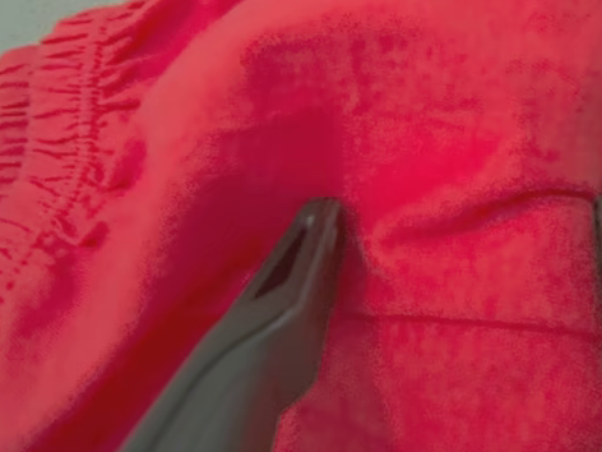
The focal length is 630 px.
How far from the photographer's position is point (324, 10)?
9.9cm

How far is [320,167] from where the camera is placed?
10.9cm

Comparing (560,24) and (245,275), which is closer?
(560,24)

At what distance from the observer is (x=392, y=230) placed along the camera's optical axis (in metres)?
0.10

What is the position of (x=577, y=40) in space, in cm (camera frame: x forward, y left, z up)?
(9.0, -4.2, 2.8)

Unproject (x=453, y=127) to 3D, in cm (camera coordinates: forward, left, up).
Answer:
(9.6, -2.4, 1.5)

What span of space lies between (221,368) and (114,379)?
5.3 centimetres

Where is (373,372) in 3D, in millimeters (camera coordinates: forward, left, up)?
(103, -12, -23)

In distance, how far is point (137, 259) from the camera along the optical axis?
0.12 meters

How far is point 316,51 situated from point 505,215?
39mm

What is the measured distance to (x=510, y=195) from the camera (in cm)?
9.2

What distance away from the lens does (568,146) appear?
90 mm

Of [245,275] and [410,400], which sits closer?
[410,400]

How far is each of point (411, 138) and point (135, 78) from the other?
77 mm

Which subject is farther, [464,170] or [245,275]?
[245,275]

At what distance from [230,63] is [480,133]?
4.2cm

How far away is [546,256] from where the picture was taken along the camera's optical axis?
0.296ft

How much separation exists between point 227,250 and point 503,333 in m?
0.05

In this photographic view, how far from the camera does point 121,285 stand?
0.12 meters

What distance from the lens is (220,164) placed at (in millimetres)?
109

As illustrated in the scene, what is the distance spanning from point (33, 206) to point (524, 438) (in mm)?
114
